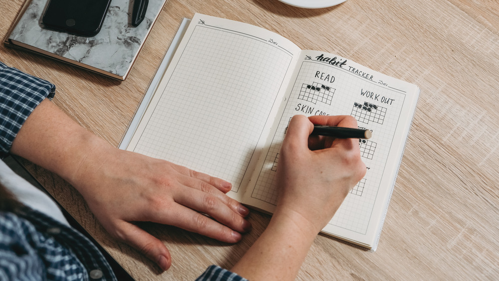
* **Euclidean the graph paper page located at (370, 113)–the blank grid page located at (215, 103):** 171 mm.
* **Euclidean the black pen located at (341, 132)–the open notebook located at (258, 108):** 102 mm.
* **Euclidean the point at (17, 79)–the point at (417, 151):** 431 mm.
